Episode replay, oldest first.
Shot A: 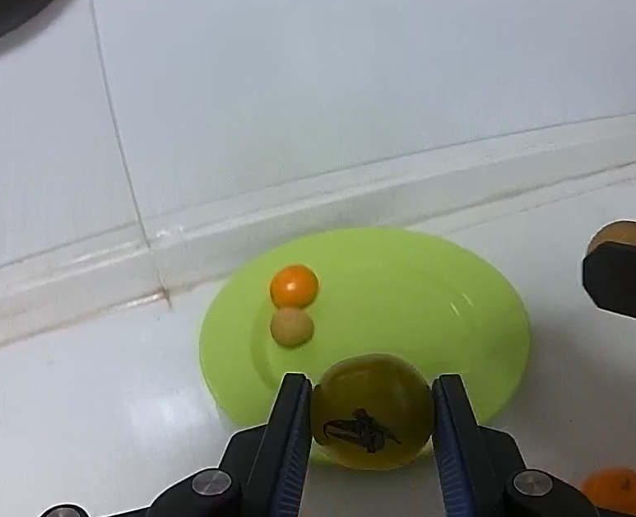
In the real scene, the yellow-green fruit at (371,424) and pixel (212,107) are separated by 12in, point to point.
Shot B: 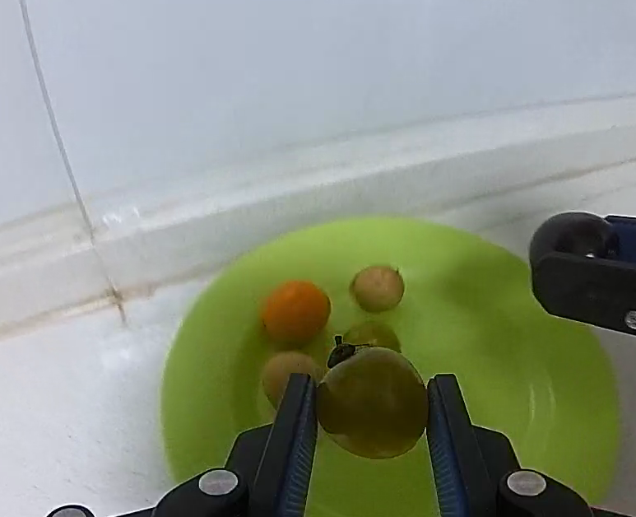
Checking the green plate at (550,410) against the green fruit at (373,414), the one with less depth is the green fruit.
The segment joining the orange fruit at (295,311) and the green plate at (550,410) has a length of 5in.
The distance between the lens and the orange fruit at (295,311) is 10in.
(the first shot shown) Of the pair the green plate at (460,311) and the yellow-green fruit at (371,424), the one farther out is the green plate.
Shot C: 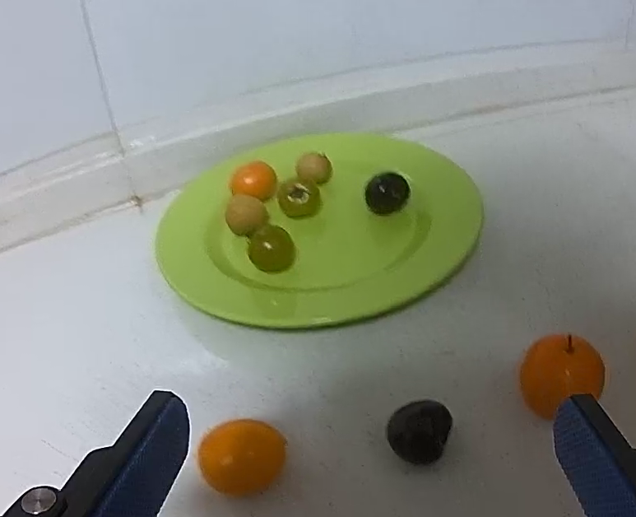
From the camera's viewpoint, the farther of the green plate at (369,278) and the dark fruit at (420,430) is the green plate.
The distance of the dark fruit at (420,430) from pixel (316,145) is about 11in.
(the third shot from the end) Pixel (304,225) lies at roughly 17in from the camera.
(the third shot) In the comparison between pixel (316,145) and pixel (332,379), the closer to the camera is pixel (332,379).
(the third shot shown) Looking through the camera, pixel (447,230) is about 12in away.
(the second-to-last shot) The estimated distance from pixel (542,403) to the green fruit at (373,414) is 6in.
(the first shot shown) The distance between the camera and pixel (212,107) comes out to 14in.
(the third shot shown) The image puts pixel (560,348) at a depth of 8in.
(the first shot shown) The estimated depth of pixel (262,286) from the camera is 15in.
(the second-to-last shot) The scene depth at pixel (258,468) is 4in.
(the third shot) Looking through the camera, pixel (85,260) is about 14in away.
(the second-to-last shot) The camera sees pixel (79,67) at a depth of 8in.
